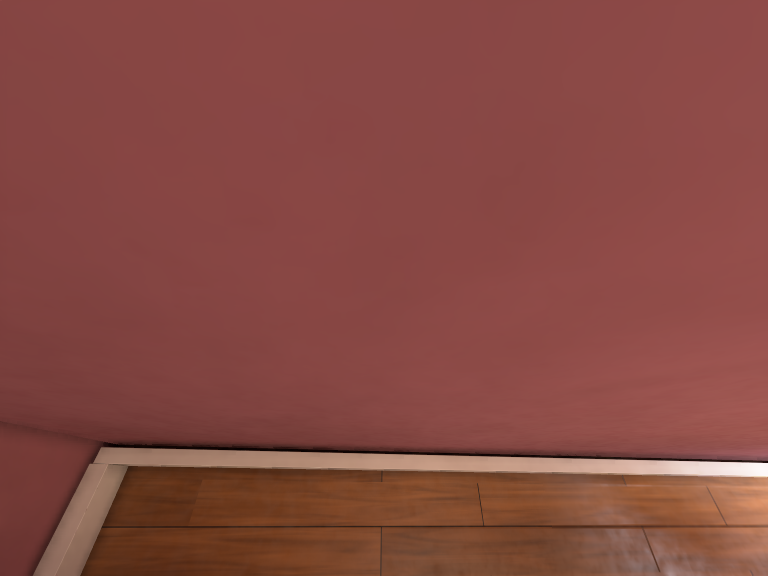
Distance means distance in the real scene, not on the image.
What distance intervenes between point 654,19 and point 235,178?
0.18 metres

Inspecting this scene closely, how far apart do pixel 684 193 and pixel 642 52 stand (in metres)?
0.09

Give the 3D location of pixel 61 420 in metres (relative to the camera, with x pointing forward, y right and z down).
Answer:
(0.717, -0.805, 0.331)

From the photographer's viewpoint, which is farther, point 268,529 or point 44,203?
point 268,529

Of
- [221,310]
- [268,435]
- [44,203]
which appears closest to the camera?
[44,203]

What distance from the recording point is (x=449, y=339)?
1.014 ft

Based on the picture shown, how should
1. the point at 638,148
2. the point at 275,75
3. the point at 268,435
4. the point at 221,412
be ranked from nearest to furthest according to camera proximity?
1. the point at 275,75
2. the point at 638,148
3. the point at 221,412
4. the point at 268,435

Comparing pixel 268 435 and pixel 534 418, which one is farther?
pixel 268 435

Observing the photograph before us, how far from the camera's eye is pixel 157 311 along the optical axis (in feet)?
0.87

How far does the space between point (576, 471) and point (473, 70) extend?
1.55 metres

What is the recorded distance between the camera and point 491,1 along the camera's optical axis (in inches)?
3.74

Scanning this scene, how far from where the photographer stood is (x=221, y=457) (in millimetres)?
1049

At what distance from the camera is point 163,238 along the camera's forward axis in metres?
0.19

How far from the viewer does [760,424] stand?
0.68m

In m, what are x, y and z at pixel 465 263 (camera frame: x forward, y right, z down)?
(0.205, 0.058, -0.017)

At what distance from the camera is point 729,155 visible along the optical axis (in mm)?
138

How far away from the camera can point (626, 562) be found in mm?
1127

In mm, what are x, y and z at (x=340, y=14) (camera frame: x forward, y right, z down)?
(98, -15, -93)

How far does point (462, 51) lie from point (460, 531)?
146.7 centimetres

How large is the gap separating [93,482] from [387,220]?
1.44 m

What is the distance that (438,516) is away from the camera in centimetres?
113.1

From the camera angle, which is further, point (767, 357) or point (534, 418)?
point (534, 418)

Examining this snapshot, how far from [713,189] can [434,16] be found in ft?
0.56
